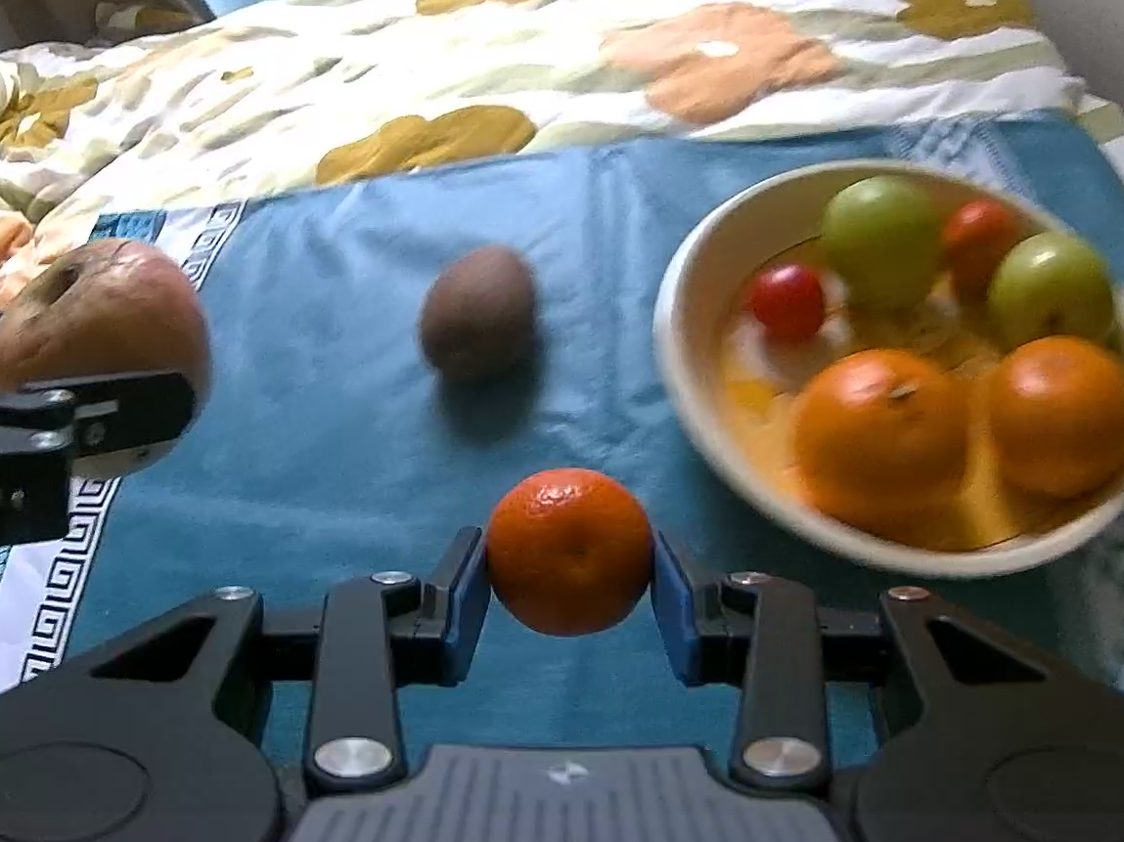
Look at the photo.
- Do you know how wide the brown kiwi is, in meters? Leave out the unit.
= 0.049
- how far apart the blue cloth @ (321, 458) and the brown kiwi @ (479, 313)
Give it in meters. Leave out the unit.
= 0.088
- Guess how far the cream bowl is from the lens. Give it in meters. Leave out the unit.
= 0.246
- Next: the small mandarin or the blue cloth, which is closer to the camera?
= small mandarin
